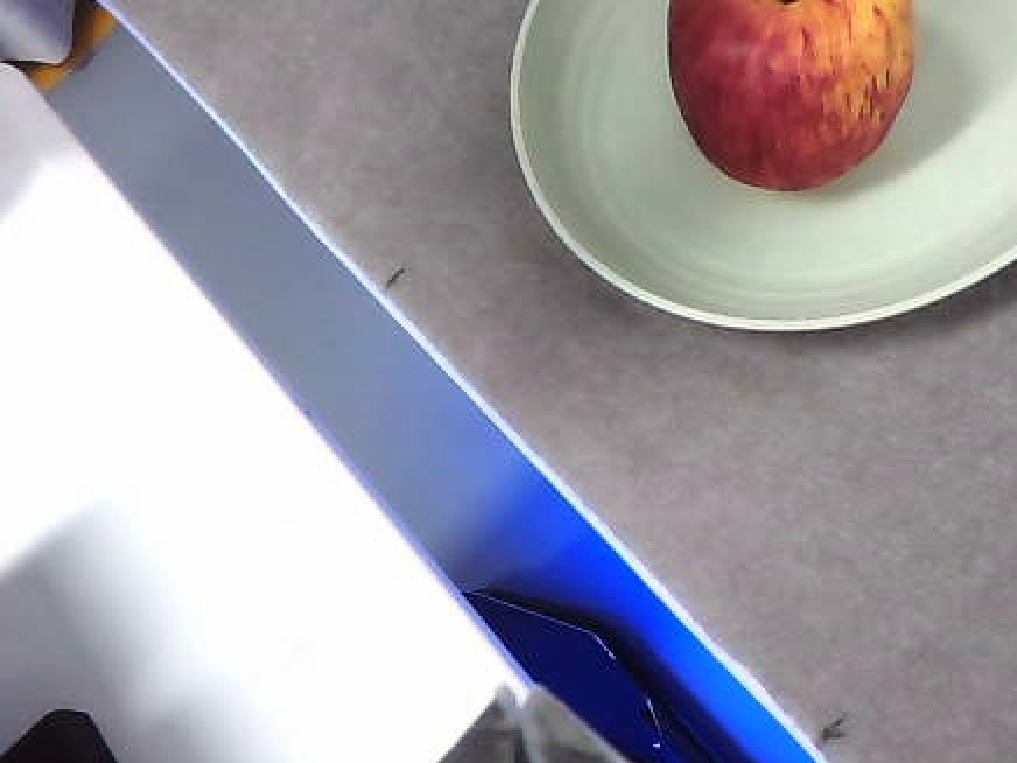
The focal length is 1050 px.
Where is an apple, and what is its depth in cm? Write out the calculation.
Position in the image: (791, 54)
Edge pixels: (672, 77), (910, 77)
Span in the image = 910 - 672 = 238 px
Actual span ≈ 6.7 cm
Distance = focal length · actual span / span in the image = 1050 · 6.7 / 238 = 29.6 cm
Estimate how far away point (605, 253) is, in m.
0.352
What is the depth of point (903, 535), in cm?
31.0
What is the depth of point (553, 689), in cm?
103.7
